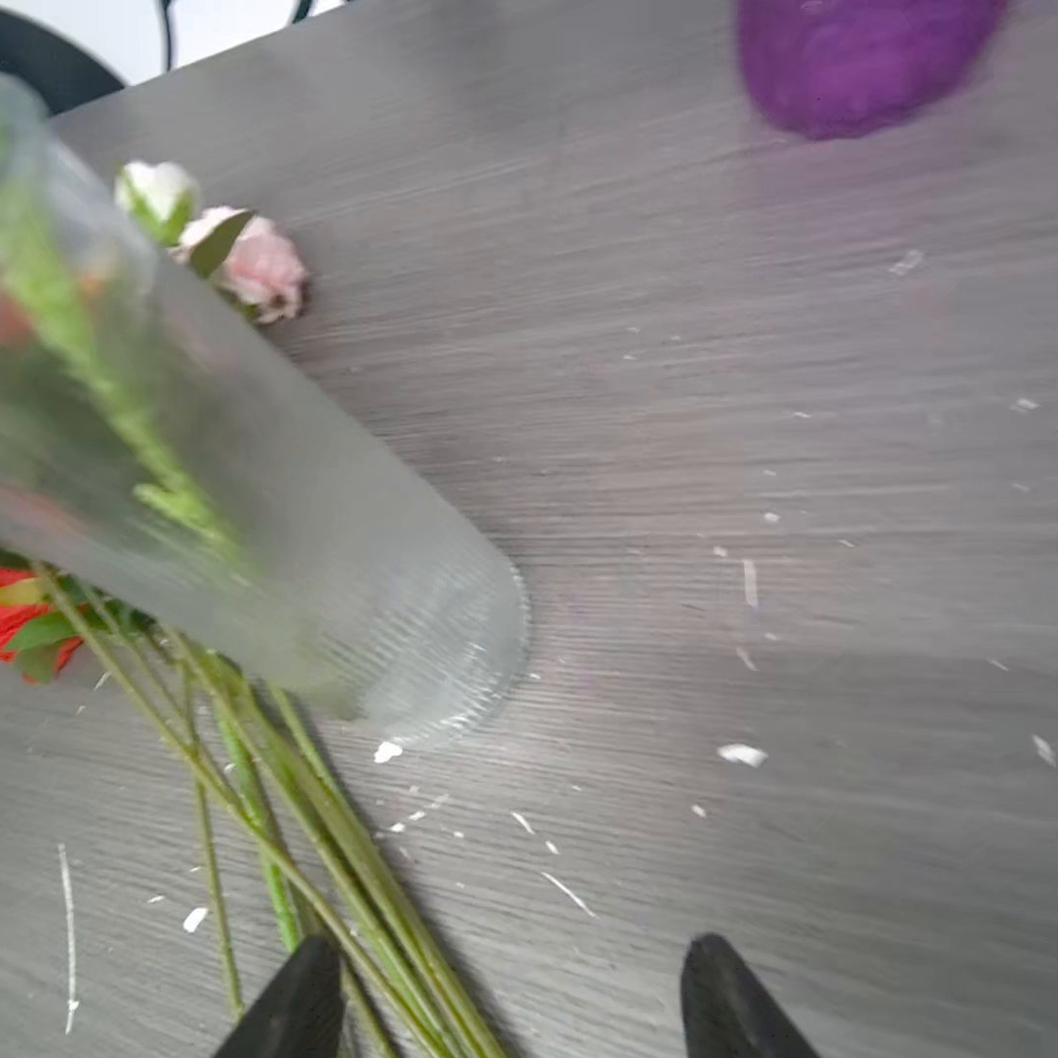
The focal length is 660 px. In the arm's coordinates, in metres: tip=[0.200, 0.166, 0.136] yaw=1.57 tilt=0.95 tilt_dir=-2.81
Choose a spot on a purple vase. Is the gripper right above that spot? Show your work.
Purple vase: pixel (840, 62)
Where the gripper would land: (684, 925)
Offset right in the picture ~ 0.098 m
Offset up in the picture ~ 0.295 m
Picture right, in the arm's axes = (cos(yaw), sin(yaw)) = (cos(1.57), sin(1.57)) = (0.001, 1.000)
Picture up, in the arm's axes = (-sin(yaw), cos(yaw)) = (-1.000, 0.001)
Move = offset right * picture right + offset up * picture up = 0.098 * (0.001, 1.000) + 0.295 * (-1.000, 0.001) = (-0.295, 0.098) m
New position = tip + move = (0.200, 0.166) + (-0.295, 0.098) = (-0.095, 0.264) m
Distance to move = sqrt((-0.295)**2 + 0.098**2) = 0.311 m
Lined up (within 0.02 m)? 0.311 >= 0.02, so no
